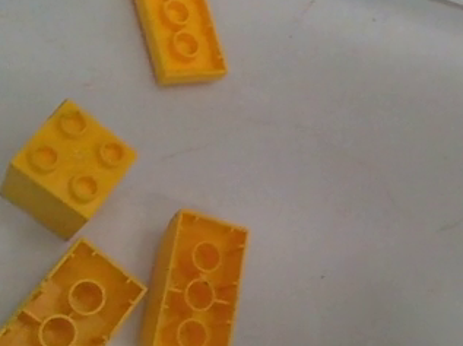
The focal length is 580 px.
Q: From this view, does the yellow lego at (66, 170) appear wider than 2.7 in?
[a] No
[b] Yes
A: a
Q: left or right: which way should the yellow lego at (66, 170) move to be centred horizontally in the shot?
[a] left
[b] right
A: b
